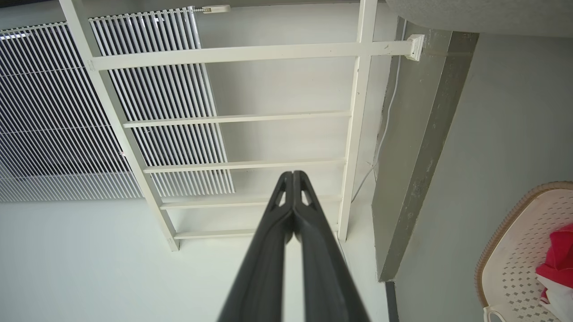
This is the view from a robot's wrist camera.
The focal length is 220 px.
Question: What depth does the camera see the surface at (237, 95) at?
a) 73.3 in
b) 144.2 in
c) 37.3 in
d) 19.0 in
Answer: c

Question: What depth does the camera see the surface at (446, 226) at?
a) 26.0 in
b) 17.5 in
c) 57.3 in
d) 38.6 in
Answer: a

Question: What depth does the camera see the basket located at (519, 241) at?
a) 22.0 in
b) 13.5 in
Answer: b

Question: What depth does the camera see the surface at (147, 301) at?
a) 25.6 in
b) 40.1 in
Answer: b

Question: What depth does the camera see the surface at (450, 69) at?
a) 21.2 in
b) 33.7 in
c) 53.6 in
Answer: a

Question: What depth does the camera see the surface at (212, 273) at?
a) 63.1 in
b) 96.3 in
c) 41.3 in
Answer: c

